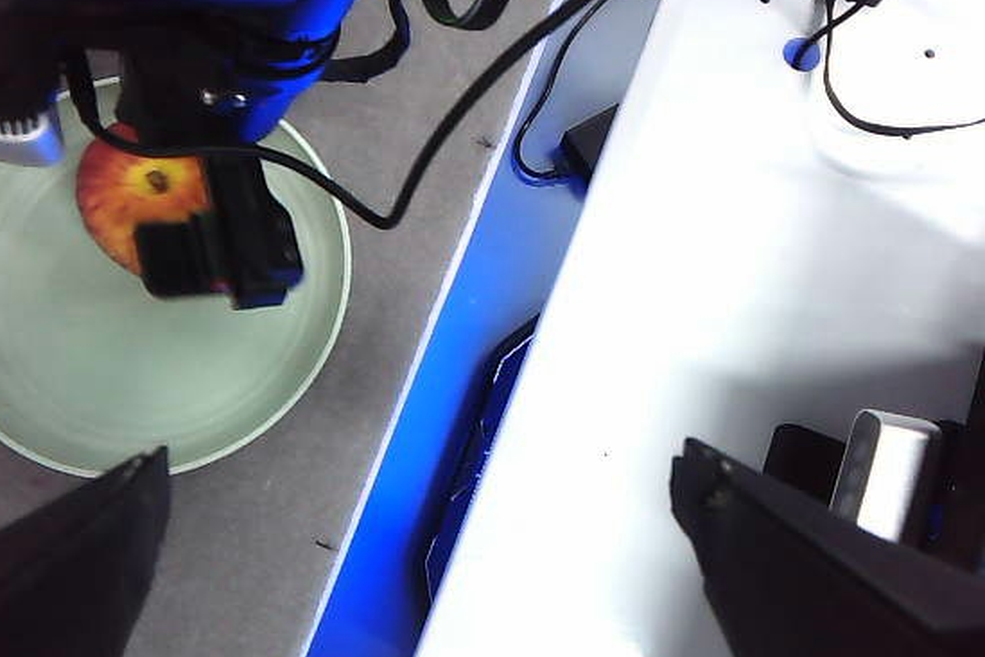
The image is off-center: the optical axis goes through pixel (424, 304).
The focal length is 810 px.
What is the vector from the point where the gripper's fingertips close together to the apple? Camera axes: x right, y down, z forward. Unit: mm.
(-141, -81, 255)
